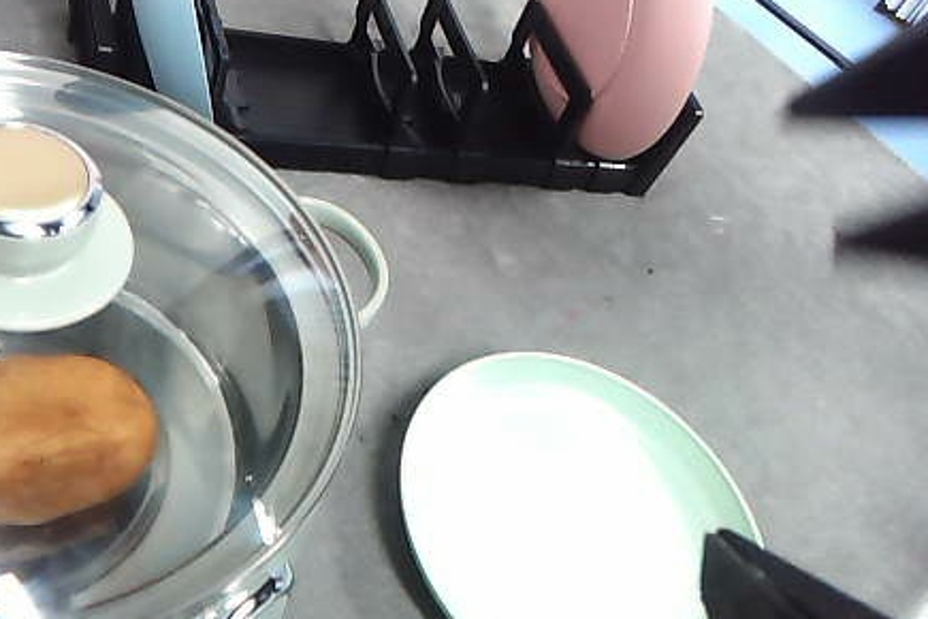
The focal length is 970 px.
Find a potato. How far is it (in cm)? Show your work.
Position in the image: (28, 440)
Endpoints: (13, 357), (22, 523)
Size in pixels = √((22 − 13)² + (523 − 357)²) = 166 px
Actual size ≈ 6.0 cm
Depth = focal length × actual size / size in pixels = 970 × 6.0 / 166 = 35.1 cm
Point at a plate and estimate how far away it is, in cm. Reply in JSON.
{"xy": [560, 498], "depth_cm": 52.3}
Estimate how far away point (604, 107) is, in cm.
63.4
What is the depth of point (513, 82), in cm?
73.4
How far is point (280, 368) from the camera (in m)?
0.379
